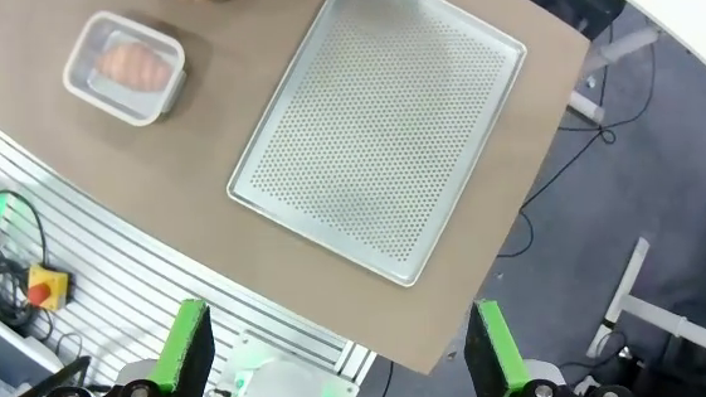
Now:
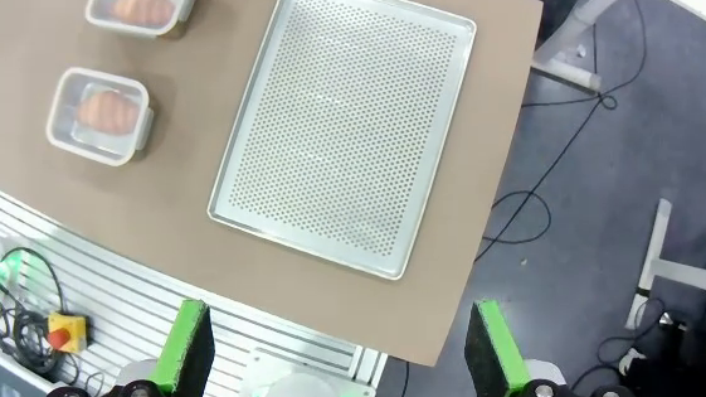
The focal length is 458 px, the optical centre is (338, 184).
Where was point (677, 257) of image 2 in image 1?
[645, 296]
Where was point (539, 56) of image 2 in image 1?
hidden
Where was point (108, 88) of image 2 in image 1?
[137, 41]
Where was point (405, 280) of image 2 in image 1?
[417, 288]
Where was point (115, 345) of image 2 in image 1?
[95, 307]
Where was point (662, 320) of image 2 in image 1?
[621, 354]
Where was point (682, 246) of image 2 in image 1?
[651, 287]
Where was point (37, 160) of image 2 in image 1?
[44, 103]
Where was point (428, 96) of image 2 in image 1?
[469, 111]
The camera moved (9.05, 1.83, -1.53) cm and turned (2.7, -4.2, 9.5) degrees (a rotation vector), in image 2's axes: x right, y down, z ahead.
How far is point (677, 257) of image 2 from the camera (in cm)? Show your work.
Match in image 1: (645, 296)
Lens distortion: too large to triangulate
Depth ≈ 140.8 cm
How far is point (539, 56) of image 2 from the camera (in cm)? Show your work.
Match in image 1: hidden, so can't triangulate
Depth ≈ 138.2 cm
